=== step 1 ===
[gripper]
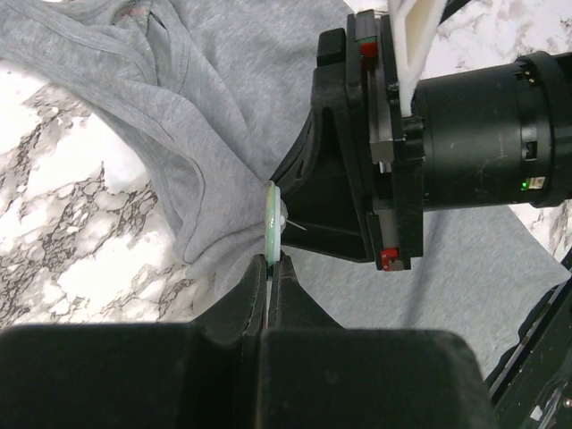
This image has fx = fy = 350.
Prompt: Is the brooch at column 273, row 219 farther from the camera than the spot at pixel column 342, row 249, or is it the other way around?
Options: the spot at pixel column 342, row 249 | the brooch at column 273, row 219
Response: the spot at pixel column 342, row 249

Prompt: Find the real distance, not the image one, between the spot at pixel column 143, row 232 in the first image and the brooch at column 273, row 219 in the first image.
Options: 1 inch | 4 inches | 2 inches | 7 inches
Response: 7 inches

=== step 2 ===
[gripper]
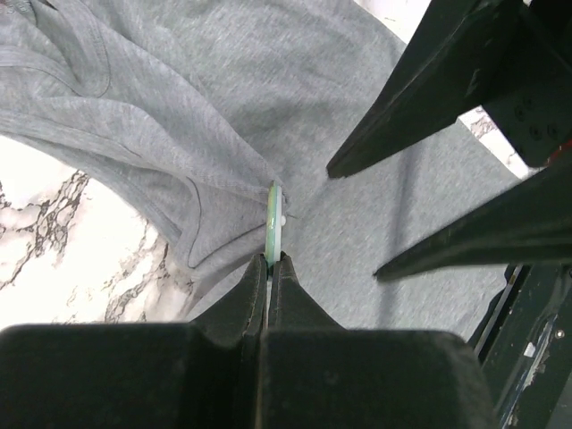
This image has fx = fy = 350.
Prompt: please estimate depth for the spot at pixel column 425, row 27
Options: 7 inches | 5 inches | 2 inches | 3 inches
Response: 5 inches

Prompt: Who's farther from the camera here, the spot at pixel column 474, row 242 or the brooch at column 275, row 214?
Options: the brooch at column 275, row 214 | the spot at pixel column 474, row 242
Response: the brooch at column 275, row 214

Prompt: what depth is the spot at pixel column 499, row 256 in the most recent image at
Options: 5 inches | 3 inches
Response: 5 inches

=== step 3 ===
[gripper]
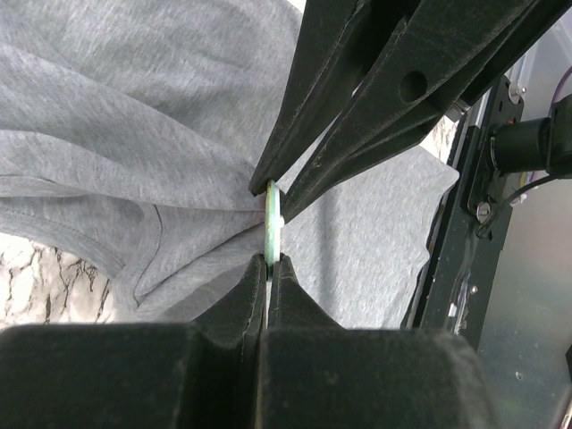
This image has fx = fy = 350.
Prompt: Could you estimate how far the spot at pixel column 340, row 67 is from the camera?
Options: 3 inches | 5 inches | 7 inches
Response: 5 inches

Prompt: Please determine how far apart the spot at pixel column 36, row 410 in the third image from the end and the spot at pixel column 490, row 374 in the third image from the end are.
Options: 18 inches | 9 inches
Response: 18 inches

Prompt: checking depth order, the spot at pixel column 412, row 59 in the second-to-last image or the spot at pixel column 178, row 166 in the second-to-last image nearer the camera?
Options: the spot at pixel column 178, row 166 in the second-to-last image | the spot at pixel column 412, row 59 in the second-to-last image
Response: the spot at pixel column 412, row 59 in the second-to-last image

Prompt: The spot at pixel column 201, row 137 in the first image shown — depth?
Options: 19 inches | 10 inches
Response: 10 inches

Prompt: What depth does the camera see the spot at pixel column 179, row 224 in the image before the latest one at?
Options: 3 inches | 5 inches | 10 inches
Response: 10 inches

